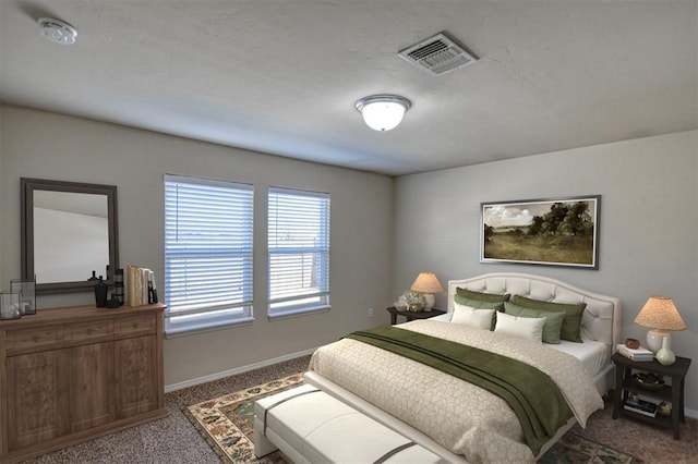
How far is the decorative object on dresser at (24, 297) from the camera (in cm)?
262.7
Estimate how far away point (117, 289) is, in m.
2.97
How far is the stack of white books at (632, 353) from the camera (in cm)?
298.4
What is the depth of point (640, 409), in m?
3.01
